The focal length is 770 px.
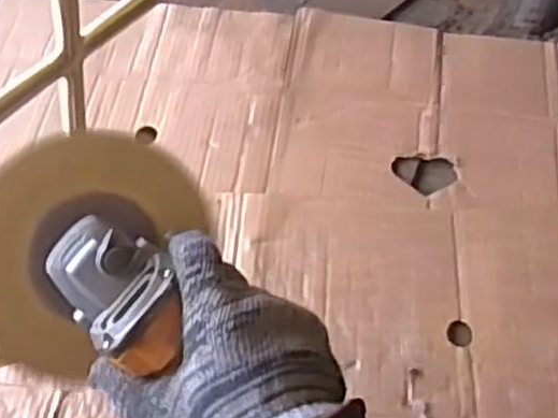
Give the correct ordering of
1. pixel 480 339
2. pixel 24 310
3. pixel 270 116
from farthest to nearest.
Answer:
pixel 270 116
pixel 480 339
pixel 24 310

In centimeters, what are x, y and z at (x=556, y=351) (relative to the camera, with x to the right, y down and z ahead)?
(25.5, 12.8, 73.8)

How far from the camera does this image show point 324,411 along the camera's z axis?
0.435 meters

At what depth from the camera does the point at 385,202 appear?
818mm

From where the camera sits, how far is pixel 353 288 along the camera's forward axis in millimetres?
776

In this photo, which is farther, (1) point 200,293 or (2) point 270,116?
(2) point 270,116

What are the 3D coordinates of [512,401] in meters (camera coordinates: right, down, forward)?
(0.206, 0.167, 0.717)

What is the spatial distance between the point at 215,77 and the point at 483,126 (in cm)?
30.6

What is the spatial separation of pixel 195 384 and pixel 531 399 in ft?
1.300

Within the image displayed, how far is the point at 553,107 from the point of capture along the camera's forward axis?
0.856 m

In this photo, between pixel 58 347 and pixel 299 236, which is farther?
pixel 299 236

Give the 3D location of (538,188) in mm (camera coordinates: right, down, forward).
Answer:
(271, -24, 815)

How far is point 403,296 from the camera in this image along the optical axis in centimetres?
75.2

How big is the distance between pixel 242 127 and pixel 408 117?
186 mm

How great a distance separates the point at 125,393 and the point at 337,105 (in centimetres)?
49.0

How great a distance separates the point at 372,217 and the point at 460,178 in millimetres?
106

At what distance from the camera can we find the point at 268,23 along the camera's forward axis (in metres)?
0.912

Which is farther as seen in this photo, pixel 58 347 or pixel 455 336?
pixel 455 336

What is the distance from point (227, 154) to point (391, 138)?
0.183 meters

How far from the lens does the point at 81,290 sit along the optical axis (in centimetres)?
46.9

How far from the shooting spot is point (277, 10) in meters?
0.937

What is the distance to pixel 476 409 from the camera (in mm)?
719

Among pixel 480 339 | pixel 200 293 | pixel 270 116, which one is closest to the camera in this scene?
pixel 200 293
